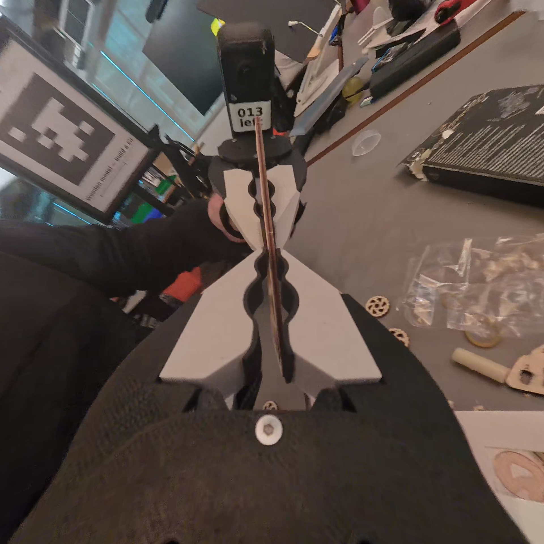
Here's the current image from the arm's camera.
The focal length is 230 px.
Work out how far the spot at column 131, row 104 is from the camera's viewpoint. 394.2 cm.
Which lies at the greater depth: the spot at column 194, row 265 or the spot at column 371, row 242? The spot at column 194, row 265.
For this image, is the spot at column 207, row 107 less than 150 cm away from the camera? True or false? False.
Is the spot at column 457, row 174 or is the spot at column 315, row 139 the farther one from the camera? The spot at column 315, row 139.
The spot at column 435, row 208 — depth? 23.1 cm.
